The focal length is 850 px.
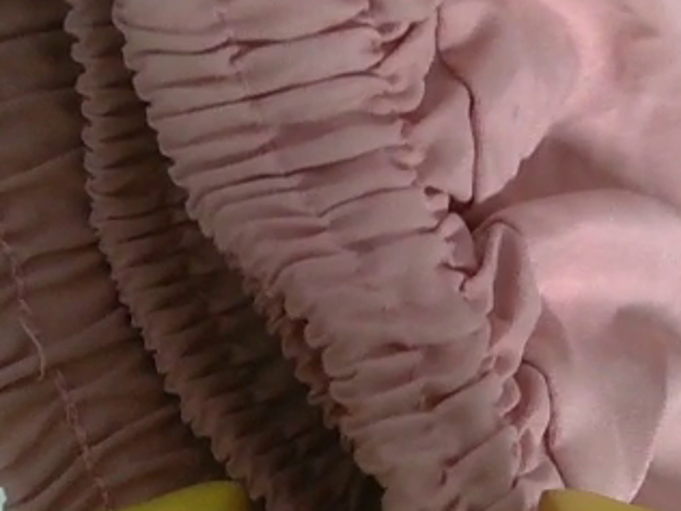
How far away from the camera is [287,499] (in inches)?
4.18

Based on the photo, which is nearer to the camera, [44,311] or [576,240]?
[44,311]

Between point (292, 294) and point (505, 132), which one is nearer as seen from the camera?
point (292, 294)

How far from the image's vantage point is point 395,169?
9.5 centimetres

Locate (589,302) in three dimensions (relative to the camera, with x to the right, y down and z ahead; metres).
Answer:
(0.048, 0.009, 0.162)

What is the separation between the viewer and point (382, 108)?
95 millimetres

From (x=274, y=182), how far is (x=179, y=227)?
0.076ft

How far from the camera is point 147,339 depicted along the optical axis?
0.11 meters

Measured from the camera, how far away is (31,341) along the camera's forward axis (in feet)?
0.35

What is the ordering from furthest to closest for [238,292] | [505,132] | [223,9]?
[505,132] → [238,292] → [223,9]

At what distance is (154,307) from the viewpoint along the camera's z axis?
0.11 metres

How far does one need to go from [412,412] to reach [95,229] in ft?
0.15

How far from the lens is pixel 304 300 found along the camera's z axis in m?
0.09

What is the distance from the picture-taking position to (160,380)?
111 millimetres

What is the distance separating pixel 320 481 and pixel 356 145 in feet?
0.14

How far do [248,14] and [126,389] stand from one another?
0.163 feet

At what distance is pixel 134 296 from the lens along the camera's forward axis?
0.11 meters

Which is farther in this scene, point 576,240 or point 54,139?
point 576,240

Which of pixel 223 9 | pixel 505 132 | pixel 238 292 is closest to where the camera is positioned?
pixel 223 9

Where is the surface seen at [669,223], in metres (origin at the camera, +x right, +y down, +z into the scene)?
(0.068, -0.007, 0.171)

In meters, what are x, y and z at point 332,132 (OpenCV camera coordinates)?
(-0.001, -0.014, 0.094)

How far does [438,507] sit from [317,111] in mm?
45

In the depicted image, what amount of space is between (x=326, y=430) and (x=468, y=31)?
7.0 centimetres
